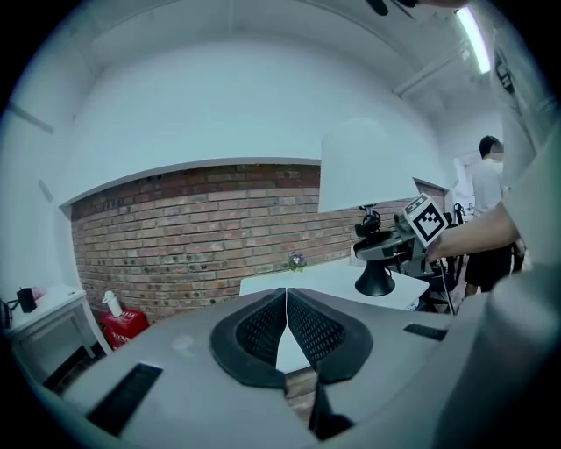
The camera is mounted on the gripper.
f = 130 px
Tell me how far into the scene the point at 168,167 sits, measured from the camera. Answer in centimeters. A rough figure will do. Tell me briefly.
The distance from the camera to the point at 168,167 is 55 cm.
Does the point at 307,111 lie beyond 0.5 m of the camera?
yes
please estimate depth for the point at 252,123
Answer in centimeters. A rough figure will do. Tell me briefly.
From where the picture was taken, the point at 252,123 is about 63 cm away.
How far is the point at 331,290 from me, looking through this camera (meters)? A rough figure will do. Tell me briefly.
Relative to the camera, the point at 331,290 sits at a depth of 0.54 m.
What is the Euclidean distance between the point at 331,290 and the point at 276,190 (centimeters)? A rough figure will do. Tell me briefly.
Straight-line distance, the point at 331,290 to the point at 276,190: 63 cm.
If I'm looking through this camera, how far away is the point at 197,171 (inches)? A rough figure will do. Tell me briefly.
Along the camera's viewing axis, the point at 197,171 is 27 in out.
